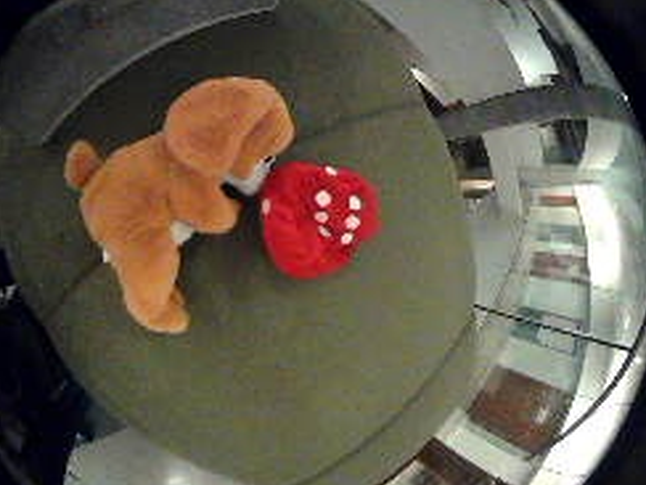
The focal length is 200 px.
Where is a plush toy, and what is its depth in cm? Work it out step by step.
Pixel: (319, 208)
Opposite edges: (320, 165), (320, 274)
Apparent size = 274 − 165 = 109 px
True size ≈ 9.1 cm
Distance = focal length × true size / apparent size = 200 × 9.1 / 109 = 16.7 cm
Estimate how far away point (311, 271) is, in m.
0.171
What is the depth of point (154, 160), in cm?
8.8
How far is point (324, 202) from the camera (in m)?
0.152
